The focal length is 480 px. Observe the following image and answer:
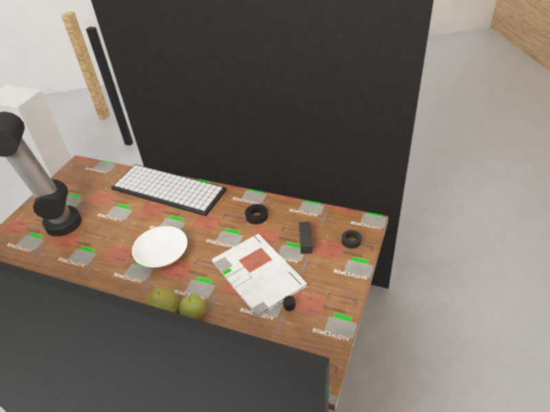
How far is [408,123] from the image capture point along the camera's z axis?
5.087 ft

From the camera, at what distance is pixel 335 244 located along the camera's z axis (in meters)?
1.325

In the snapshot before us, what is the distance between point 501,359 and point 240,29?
155.6cm

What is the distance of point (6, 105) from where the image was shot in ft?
6.486

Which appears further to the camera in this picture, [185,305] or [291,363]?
[185,305]

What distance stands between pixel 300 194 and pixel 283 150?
0.216 meters

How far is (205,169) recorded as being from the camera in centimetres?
203.3

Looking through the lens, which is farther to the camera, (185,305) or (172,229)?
(172,229)

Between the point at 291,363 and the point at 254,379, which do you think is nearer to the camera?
the point at 291,363

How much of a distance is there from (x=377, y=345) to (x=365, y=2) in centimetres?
128.7

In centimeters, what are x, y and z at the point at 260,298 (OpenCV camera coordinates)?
(-3.5, 23.1, 119.4)

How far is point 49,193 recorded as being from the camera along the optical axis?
1341mm

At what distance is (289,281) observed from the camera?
1.228 meters

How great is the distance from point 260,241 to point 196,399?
506 mm

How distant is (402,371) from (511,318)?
0.536 metres

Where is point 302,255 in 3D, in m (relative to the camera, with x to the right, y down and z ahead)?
(0.074, 0.134, 1.303)

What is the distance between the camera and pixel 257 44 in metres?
1.550

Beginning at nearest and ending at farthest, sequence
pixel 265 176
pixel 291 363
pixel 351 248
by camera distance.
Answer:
1. pixel 291 363
2. pixel 351 248
3. pixel 265 176

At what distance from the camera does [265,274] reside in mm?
1250

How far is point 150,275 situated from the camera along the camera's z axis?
1285mm

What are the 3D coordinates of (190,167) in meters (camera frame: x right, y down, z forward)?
(-0.361, -0.167, 2.055)

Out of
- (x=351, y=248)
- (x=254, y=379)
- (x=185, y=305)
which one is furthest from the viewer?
(x=351, y=248)

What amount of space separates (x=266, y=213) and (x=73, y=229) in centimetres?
57.5
